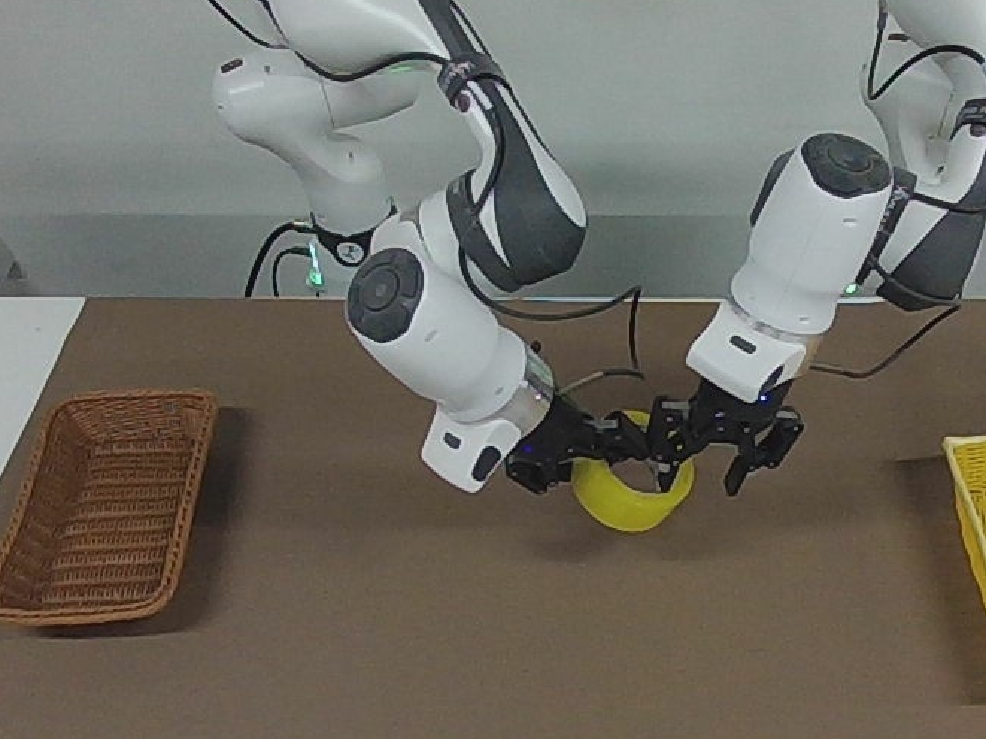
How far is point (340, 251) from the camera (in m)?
1.30
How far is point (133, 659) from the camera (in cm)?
93.1
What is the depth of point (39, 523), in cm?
97.5
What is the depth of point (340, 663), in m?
0.93
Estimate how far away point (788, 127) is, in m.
1.76
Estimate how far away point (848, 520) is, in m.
1.04
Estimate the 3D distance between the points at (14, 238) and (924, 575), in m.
1.95
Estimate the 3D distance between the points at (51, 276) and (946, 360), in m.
1.88
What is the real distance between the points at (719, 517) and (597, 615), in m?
0.19
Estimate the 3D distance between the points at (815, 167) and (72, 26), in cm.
151.0
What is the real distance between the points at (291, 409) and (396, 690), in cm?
40.5
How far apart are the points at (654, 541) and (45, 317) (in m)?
0.87
